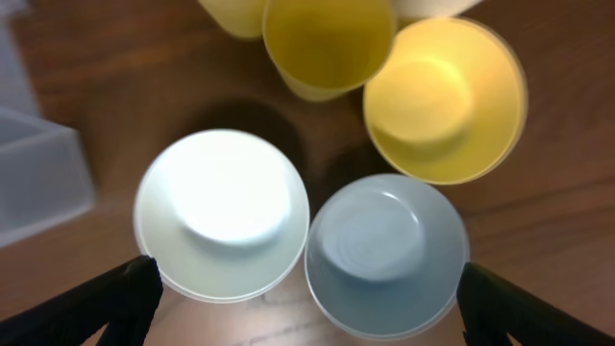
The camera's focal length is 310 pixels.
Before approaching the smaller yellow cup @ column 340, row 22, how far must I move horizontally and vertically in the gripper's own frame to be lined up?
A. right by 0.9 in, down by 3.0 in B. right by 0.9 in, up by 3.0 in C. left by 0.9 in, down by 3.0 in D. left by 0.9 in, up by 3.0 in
B.
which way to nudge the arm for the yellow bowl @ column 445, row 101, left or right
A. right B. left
A.
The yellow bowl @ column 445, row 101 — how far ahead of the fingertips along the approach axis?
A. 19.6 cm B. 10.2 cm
A.
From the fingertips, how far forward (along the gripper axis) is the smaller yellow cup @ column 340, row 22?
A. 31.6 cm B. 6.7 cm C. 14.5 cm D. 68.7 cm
C.
